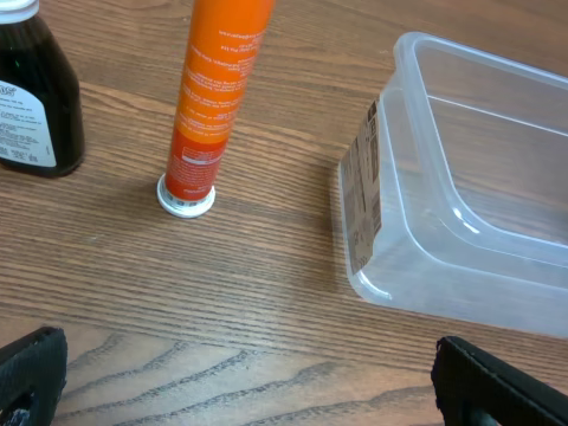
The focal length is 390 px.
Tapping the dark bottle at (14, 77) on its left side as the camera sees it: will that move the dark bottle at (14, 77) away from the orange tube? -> no
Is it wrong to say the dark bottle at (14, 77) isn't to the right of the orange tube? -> no
